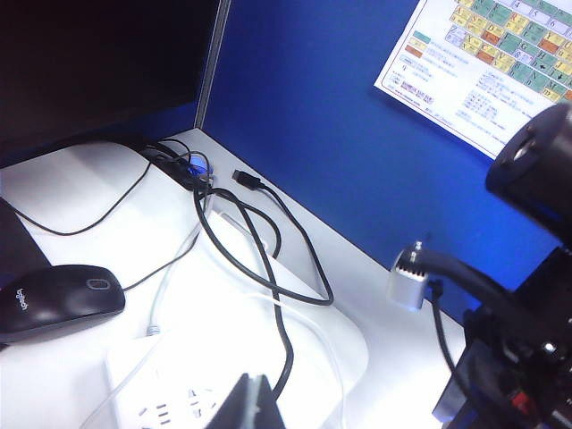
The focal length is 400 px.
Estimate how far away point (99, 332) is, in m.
0.376
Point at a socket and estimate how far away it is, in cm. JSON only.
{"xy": [171, 397], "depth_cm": 33.2}
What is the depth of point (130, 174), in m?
0.533
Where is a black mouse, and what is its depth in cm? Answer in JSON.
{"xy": [63, 299], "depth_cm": 34.5}
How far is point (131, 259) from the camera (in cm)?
44.4
